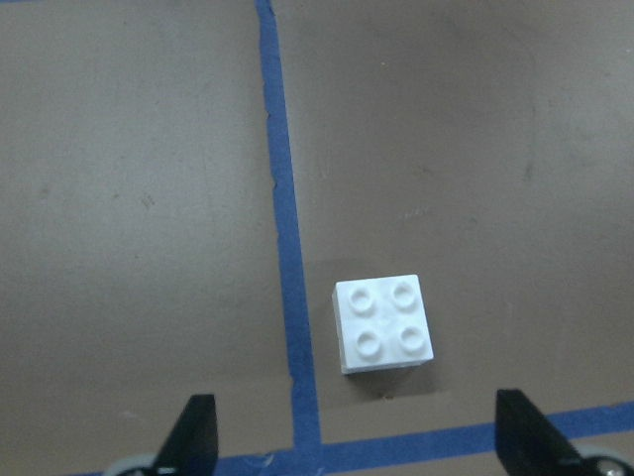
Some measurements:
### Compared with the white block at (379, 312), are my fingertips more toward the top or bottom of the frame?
The fingertips are nearer the bottom of the frame than the white block at (379, 312).

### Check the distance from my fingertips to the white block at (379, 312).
I estimate 3.3 centimeters.

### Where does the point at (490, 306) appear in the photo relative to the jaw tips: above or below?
The point at (490, 306) appears above the jaw tips in the photo.

